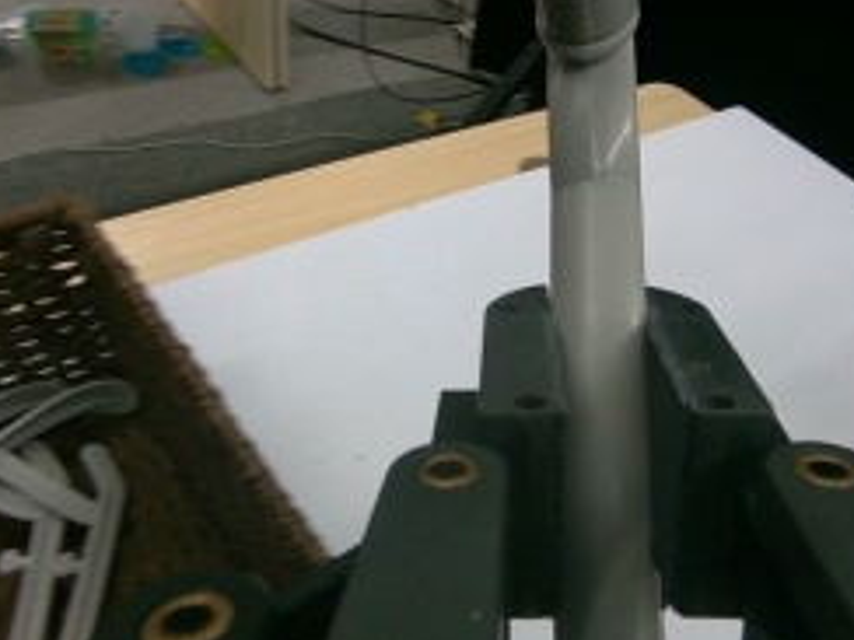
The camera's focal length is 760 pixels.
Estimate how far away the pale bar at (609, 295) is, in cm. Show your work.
Physical span ≈ 1.3 cm
Edges: (551, 298), (645, 294)
Apparent span = sqrt((645 - 551)^2 + (298 - 294)^2) = 94 px
Distance = focal length * physical span / apparent span = 760 * 1.3 / 94 = 10.5 cm
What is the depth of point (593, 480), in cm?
9.2
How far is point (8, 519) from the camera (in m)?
0.335
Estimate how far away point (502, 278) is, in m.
0.520
